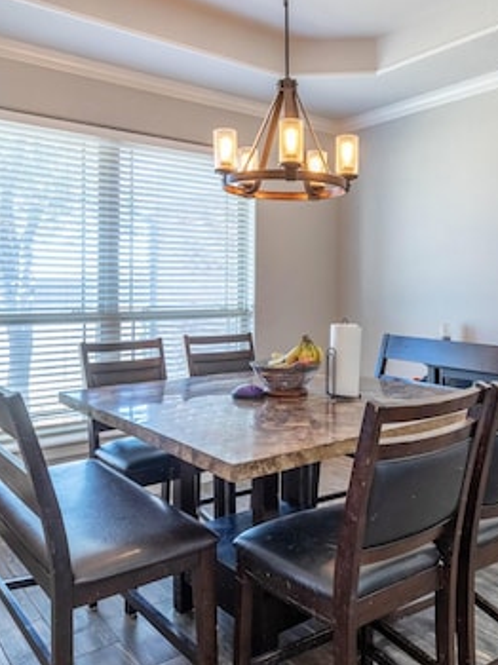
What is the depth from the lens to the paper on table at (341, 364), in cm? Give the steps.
Edges: (344, 321), (342, 398)
Real size across the view ≈ 29.5 cm
Size in pixels = √((344 − 342)² + (398 − 321)²) = 77 px
Focal length ≈ 600 px
Depth = focal length × real size / size in pixels = 600 × 29.5 / 77 = 229.9 cm
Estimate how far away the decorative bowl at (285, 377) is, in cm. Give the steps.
Edges: (252, 369), (318, 369)
Real size across the view ≈ 25.7 cm
Size in pixels = 318 − 252 = 66 px
Depth = focal length × real size / size in pixels = 600 × 25.7 / 66 = 233.6 cm
